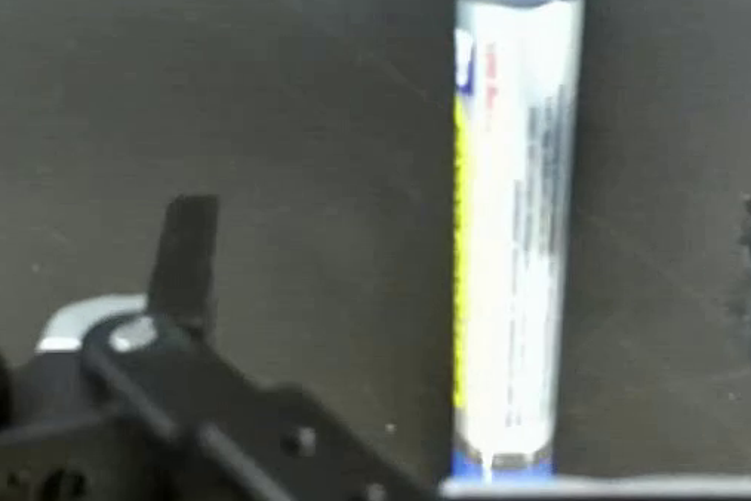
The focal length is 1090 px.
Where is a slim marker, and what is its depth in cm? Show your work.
Location: (516, 208)
Edge pixels: (456, 201), (569, 208)
Size in pixels = √((569 − 456)² + (208 − 201)²) = 113 px
Actual size ≈ 1.8 cm
Distance from the camera = focal length × actual size ÷ size in pixels = 1090 × 1.8 ÷ 113 = 17.4 cm
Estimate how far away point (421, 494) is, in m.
0.088
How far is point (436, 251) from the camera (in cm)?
19.6
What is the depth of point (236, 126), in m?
0.191
